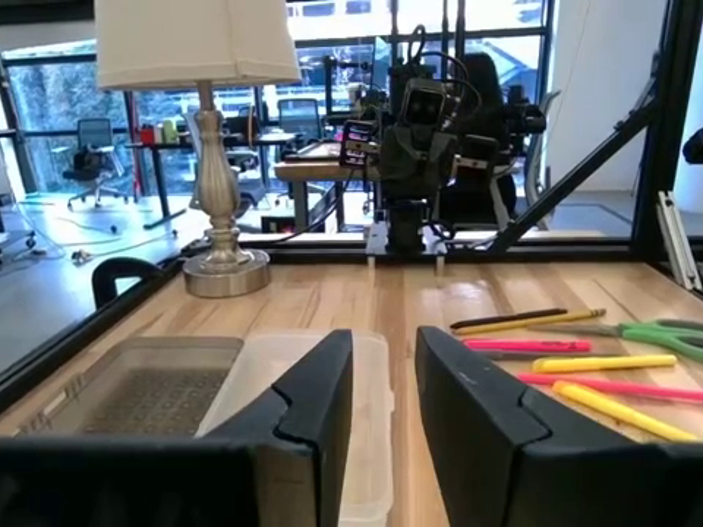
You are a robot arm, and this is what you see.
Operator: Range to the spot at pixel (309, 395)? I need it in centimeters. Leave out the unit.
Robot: 7.1
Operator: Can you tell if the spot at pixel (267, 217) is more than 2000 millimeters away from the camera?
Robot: yes
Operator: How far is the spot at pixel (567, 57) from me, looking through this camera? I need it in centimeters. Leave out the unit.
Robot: 394.9
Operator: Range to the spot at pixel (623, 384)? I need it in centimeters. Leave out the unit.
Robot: 41.0
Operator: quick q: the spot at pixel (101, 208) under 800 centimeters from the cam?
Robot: yes
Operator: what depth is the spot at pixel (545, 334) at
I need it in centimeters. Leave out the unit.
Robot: 51.7
